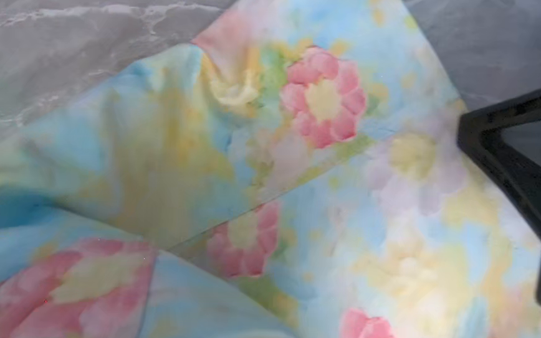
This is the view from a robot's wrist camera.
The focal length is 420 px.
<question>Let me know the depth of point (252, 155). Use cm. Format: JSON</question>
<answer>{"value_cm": 23.8}</answer>
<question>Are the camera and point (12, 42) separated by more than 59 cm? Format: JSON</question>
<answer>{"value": false}</answer>
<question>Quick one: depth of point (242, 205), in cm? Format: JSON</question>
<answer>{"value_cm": 23.9}</answer>
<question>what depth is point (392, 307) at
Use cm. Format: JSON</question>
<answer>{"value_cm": 20.7}</answer>
